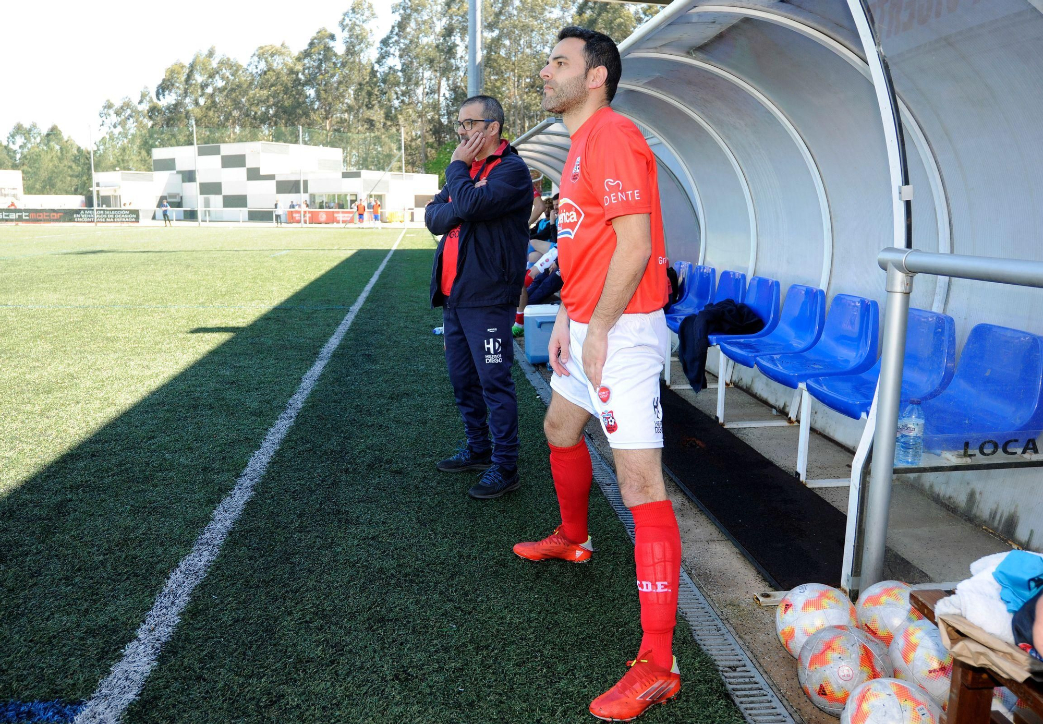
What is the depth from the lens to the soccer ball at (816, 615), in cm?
260.5
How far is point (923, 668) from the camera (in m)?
2.273
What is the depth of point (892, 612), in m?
2.559
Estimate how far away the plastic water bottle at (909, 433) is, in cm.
296.5
